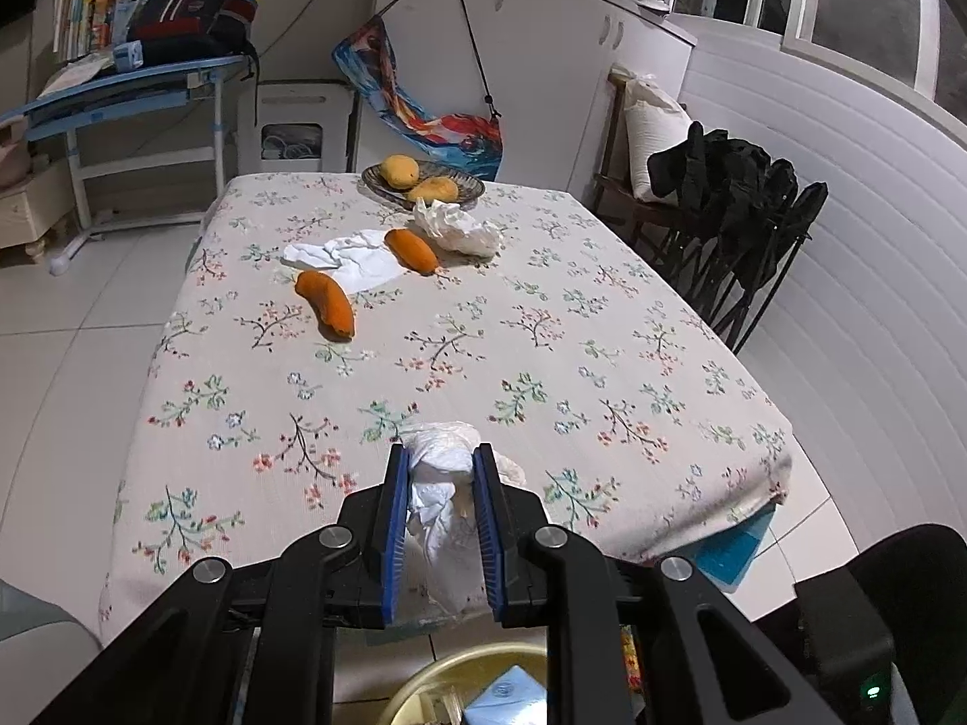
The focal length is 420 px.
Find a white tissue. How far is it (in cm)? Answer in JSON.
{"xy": [455, 229], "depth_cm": 35.1}
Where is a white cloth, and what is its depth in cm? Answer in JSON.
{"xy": [357, 262], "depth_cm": 33.6}
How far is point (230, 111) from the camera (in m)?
1.028
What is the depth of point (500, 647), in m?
0.275
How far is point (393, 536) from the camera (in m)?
0.082
